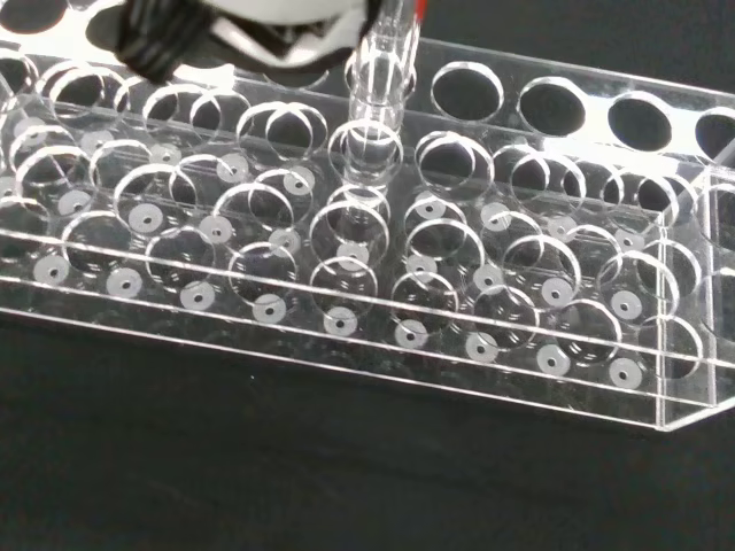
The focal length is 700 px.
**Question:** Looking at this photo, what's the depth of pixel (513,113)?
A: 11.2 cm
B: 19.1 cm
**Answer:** B

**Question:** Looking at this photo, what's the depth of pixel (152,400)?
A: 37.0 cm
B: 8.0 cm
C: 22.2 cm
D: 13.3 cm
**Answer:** C

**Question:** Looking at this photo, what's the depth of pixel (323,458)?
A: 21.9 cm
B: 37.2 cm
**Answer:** A

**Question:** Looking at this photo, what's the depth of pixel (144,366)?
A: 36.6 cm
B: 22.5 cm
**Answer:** B

